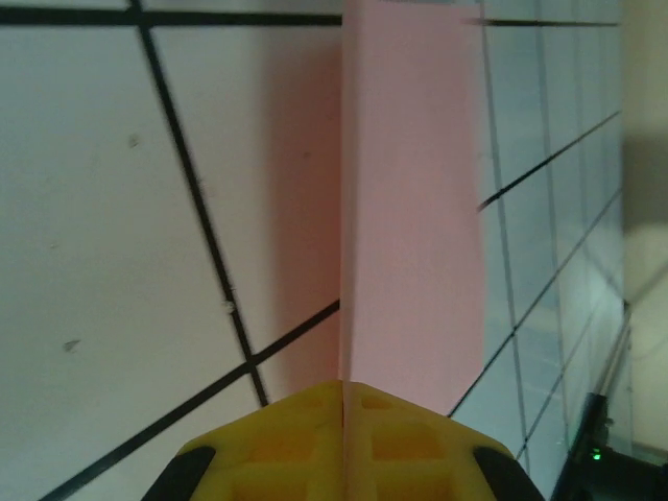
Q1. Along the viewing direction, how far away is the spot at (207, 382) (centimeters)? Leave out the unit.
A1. 11.9

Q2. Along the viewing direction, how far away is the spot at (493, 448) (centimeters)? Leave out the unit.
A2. 6.4

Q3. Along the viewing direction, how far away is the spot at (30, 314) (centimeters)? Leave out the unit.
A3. 8.8

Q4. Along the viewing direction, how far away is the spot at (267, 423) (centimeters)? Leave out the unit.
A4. 7.2

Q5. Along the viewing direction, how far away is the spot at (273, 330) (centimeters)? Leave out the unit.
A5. 13.6

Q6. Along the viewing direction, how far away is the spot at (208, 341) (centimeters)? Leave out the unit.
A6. 11.9

